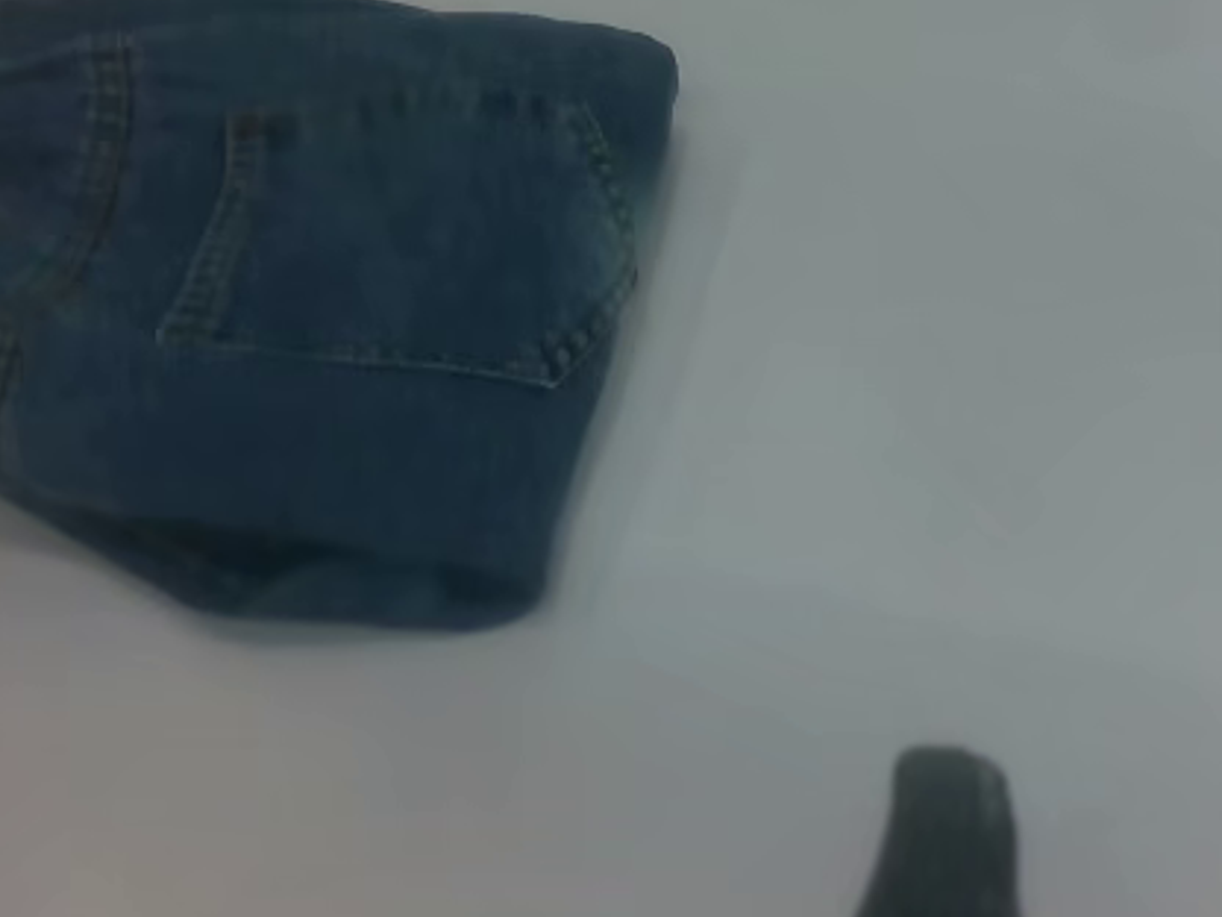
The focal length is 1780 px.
To set a sponge in the same half of the image as the back pocket at (421, 230), should the robot put it in the right or left half?
left
Hit the faded denim at (257, 260) sideways toward the farthest side edge of the frame. Which way is that, right or left?
right
Of the two sideways gaps around the back pocket at (421, 230), is the gap to the left border the larger one?
no
